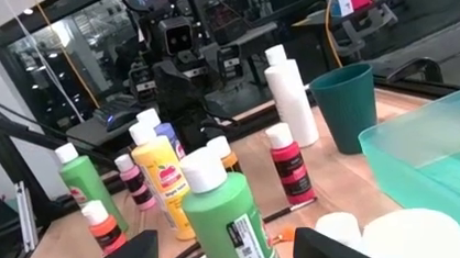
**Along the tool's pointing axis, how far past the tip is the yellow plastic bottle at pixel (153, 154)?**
31 centimetres

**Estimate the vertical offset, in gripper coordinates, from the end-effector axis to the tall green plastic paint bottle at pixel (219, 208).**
down by 4 centimetres

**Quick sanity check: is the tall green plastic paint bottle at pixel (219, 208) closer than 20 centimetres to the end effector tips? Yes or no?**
yes

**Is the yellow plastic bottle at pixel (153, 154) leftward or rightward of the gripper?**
left

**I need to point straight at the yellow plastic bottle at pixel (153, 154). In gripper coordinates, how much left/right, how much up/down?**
left by 7 centimetres, down by 7 centimetres

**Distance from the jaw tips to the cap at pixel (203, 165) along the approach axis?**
12 centimetres

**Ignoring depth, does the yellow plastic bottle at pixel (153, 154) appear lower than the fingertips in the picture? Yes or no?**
no

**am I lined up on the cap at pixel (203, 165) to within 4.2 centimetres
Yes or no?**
yes

